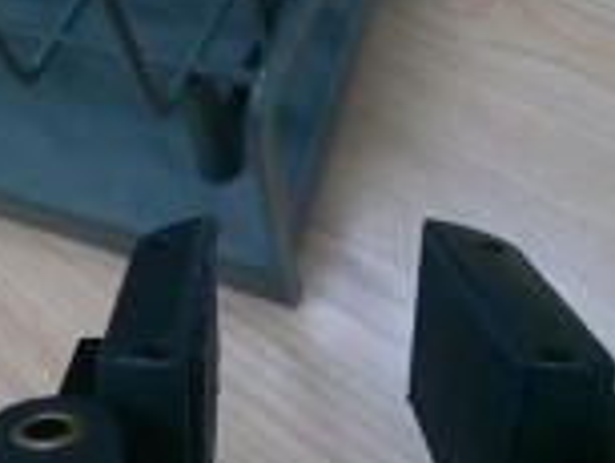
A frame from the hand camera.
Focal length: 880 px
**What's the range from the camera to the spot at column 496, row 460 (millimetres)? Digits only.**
79

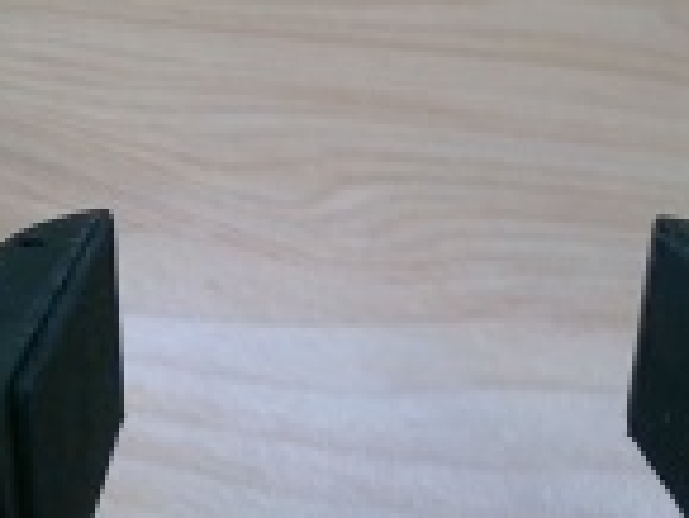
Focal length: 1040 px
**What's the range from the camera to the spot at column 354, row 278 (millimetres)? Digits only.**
220

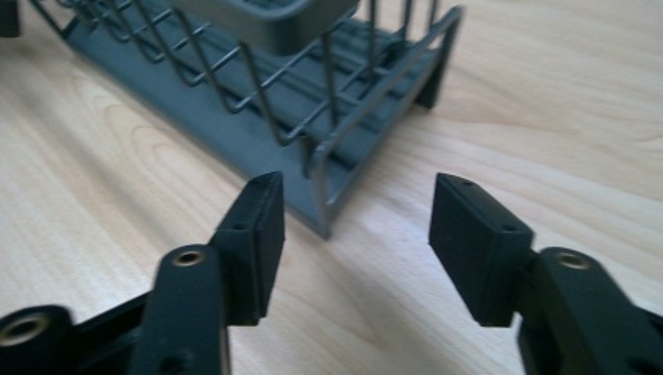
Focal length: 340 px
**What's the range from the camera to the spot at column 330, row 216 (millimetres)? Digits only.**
138

